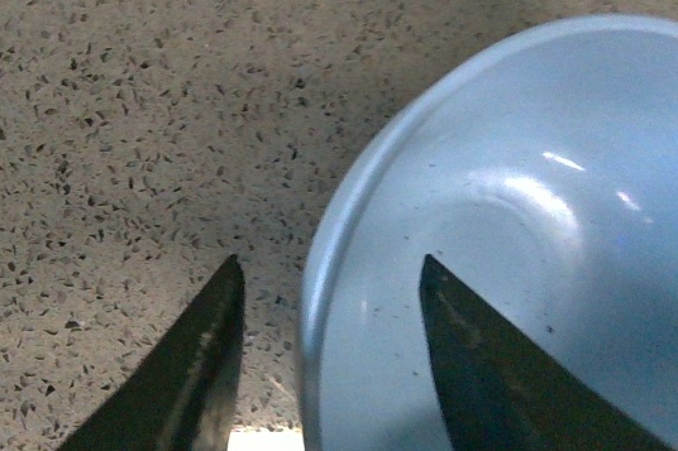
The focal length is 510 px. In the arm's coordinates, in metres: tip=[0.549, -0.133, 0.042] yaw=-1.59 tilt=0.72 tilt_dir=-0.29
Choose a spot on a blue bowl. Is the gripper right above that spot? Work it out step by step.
Blue bowl: at (530, 224)
Where the gripper would land: (278, 266)
Offset right in the picture ≈ 0.073 m
Offset up in the picture ≈ 0.013 m
Picture right, in the arm's axes = (cos(yaw), sin(yaw)) = (cos(-1.59), sin(-1.59)) = (-0.019, -1.000)
Picture up, in the arm's axes = (-sin(yaw), cos(yaw)) = (1.000, -0.019)
Move = offset right * picture right + offset up * picture up = 0.073 * (-0.019, -1.000) + 0.013 * (1.000, -0.019) = (0.012, -0.073) m
New position = tip + move = (0.549, -0.133) + (0.012, -0.073) = (0.561, -0.206) m
Distance to move = sqrt(0.012^2 + (-0.073)^2) = 0.074 m
Lined up (within 0.02 m)? 0.074 >= 0.02, so no
